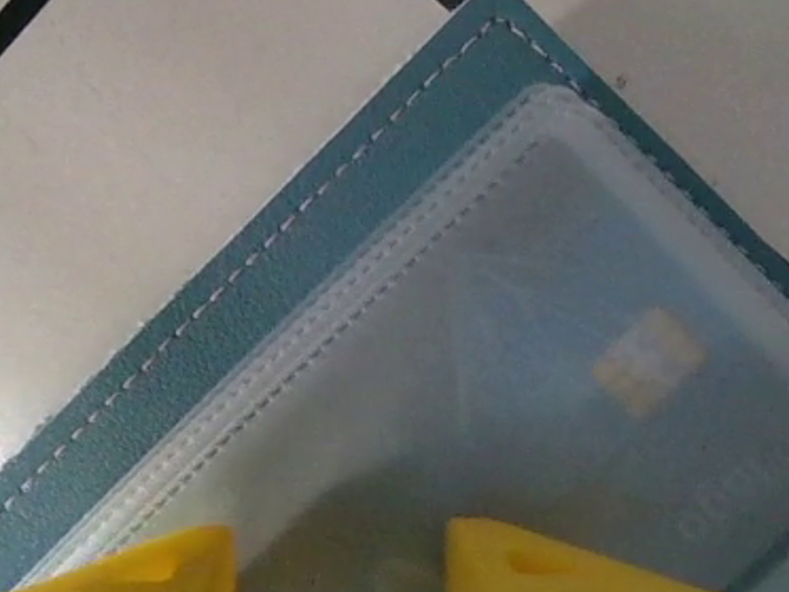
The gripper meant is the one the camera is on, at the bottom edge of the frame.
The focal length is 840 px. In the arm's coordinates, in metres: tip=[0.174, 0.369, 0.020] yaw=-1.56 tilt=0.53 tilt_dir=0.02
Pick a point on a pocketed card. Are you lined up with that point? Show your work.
Pocketed card: pixel (660, 421)
Spot straight below the gripper: (338, 565)
Offset right in the image ~ 0.037 m
Offset up in the image ~ 0.016 m
Image right, in the arm's axes = (cos(yaw), sin(yaw)) = (cos(-1.56), sin(-1.56)) = (0.011, -1.000)
Image up, in the arm's axes = (-sin(yaw), cos(yaw)) = (1.000, 0.011)
Move = offset right * image right + offset up * image up = 0.037 * (0.011, -1.000) + 0.016 * (1.000, 0.011) = (0.016, -0.037) m
Goal = tip + move = (0.174, 0.369) + (0.016, -0.037) = (0.190, 0.332) m
Length of the move = sqrt(0.016**2 + (-0.037)**2) = 0.040 m
Lined up (within 0.02 m)? 0.040 >= 0.02, so no
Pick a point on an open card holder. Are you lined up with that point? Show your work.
Open card holder: pixel (259, 317)
Spot straight below the gripper: (338, 565)
Offset right in the image ~ -0.009 m
Offset up in the image ~ 0.028 m
Image right, in the arm's axes = (cos(yaw), sin(yaw)) = (cos(-1.56), sin(-1.56)) = (0.011, -1.000)
Image up, in the arm's axes = (-sin(yaw), cos(yaw)) = (1.000, 0.011)
Move = offset right * image right + offset up * image up = -0.009 * (0.011, -1.000) + 0.028 * (1.000, 0.011) = (0.028, 0.009) m
Goal = tip + move = (0.174, 0.369) + (0.028, 0.009) = (0.202, 0.378) m
Length of the move = sqrt(0.028**2 + 0.009**2) = 0.029 m
Lined up (within 0.02 m)? 0.029 >= 0.02, so no
